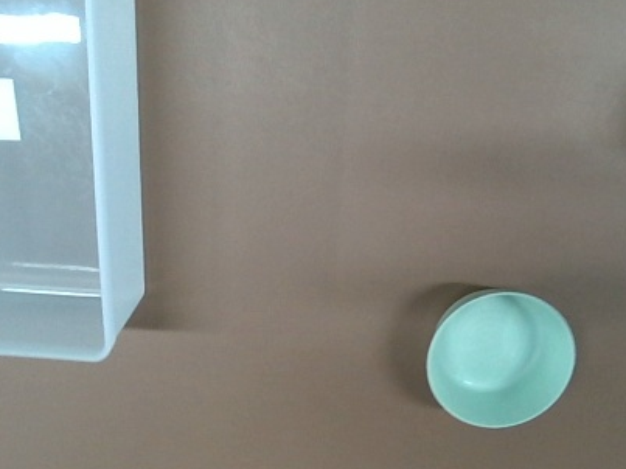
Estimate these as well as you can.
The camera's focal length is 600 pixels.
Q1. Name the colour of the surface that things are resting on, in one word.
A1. Brown

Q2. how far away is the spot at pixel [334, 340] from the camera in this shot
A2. Approximately 516 millimetres.

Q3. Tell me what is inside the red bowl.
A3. The bowl is pale green, and it's empty.

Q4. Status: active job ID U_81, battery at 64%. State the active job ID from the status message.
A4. The active job ID is U_81.

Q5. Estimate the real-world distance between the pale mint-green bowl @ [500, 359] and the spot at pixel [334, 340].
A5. Approximately 146 millimetres.

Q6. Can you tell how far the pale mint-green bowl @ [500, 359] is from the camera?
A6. Approximately 507 millimetres.

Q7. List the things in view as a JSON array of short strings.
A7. ["pale green bowl", "clear plastic bin", "brown surface"]

